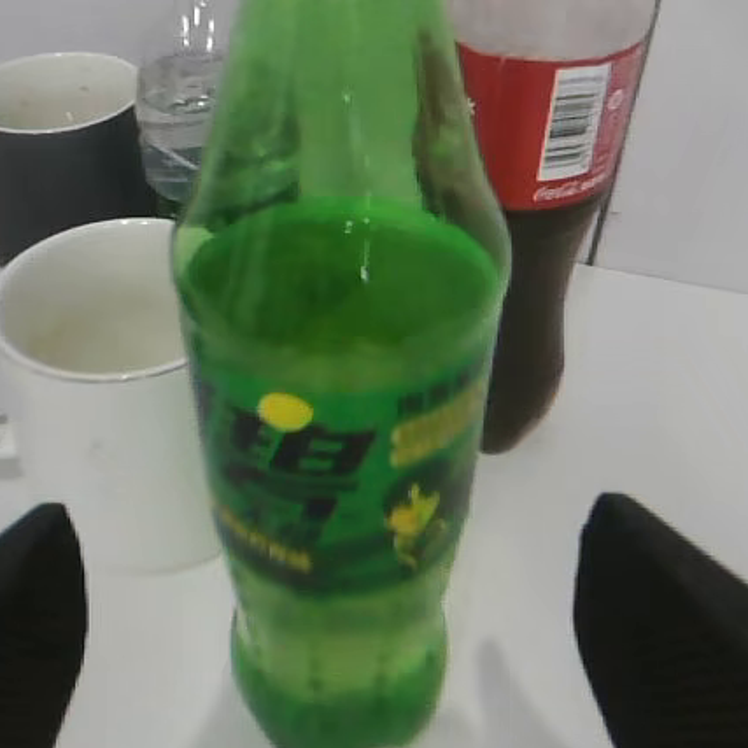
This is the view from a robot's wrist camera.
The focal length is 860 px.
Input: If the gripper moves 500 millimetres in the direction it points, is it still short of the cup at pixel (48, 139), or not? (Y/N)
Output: N
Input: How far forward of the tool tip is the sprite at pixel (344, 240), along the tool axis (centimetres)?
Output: 3.4
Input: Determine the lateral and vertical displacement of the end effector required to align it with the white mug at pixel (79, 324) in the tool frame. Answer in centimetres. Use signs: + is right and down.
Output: [-8.7, 3.2]
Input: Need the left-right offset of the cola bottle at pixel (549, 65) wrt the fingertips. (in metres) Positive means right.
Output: 0.062
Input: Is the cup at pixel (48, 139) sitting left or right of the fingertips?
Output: left
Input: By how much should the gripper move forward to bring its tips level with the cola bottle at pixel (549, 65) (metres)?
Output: 0.154
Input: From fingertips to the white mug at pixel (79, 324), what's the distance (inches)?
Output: 8.3
